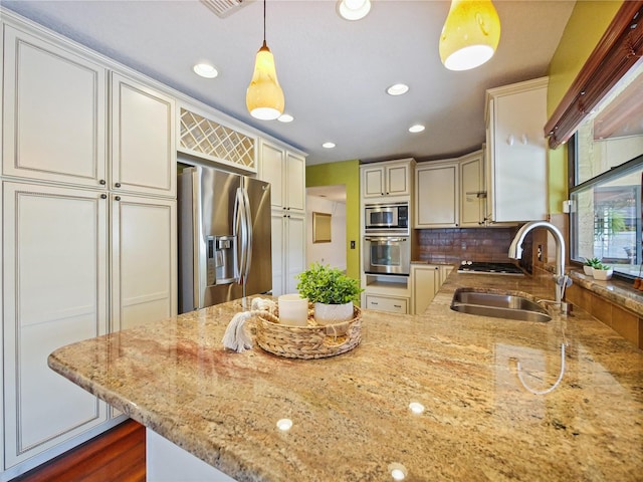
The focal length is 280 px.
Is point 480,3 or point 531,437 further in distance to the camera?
point 480,3

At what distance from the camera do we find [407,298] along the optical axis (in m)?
3.56

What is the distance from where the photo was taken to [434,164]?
3.71 metres

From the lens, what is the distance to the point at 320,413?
20.4 inches

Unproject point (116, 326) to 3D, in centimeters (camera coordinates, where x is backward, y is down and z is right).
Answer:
(-168, 52, -124)

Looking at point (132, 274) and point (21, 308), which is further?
point (132, 274)

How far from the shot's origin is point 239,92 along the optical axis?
208 cm

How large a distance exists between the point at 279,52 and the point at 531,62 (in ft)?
4.97

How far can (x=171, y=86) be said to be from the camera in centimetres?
199

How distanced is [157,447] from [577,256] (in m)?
2.13

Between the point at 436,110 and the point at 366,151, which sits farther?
the point at 366,151

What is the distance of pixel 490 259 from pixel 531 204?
2.06m

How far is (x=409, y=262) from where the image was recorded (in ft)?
11.9

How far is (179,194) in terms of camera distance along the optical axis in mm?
2055

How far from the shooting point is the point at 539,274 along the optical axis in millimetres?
2062

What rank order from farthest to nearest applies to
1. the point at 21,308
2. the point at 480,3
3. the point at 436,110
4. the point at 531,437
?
the point at 436,110 → the point at 21,308 → the point at 480,3 → the point at 531,437

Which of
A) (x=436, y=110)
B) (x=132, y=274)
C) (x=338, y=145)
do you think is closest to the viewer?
(x=132, y=274)

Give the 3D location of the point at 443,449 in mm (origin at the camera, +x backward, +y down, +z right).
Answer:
(-426, 317, 186)

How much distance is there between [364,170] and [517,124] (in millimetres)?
2159

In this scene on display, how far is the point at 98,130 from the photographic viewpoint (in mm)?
1608

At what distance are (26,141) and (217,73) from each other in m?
1.08

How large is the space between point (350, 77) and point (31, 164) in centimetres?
184

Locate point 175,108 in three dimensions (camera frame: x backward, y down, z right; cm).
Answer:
(-200, -95, -105)
